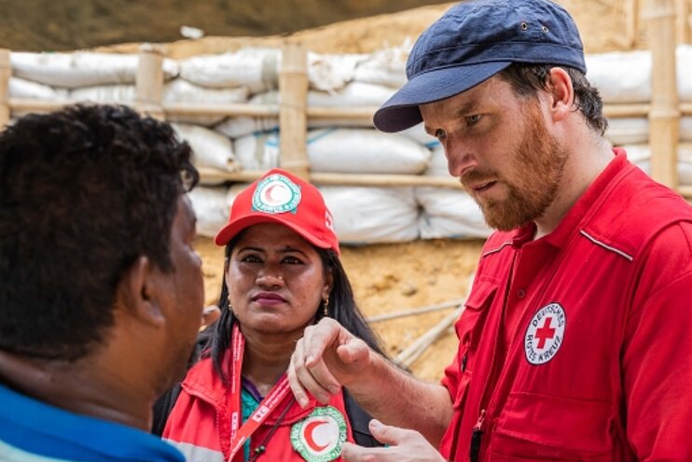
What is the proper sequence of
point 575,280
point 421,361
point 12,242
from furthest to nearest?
1. point 421,361
2. point 575,280
3. point 12,242

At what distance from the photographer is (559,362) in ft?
6.11

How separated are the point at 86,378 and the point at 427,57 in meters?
1.17

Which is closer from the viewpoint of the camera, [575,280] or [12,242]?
[12,242]

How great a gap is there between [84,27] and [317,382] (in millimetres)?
1208

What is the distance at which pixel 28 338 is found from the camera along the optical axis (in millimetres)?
1234

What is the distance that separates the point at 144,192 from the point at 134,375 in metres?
0.24

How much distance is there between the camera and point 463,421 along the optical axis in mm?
2121

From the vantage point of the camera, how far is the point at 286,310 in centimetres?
284

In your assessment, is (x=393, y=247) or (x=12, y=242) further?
(x=393, y=247)

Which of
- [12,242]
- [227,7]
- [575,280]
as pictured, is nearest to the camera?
[227,7]

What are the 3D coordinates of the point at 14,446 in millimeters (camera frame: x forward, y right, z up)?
(1143, -375, -244)

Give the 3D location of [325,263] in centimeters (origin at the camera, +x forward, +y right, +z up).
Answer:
(297, -6, -10)

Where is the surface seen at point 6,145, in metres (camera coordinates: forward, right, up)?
(1.25, -0.42, 0.11)

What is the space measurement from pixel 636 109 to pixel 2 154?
5.56 metres

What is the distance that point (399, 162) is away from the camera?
636 cm

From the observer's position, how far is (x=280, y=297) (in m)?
2.84

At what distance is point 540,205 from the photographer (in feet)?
6.82

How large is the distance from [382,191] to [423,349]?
111 centimetres

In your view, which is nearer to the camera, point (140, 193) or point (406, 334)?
point (140, 193)

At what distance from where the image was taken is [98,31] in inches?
44.3

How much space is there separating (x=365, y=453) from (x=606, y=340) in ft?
1.59

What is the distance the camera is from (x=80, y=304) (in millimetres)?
1225
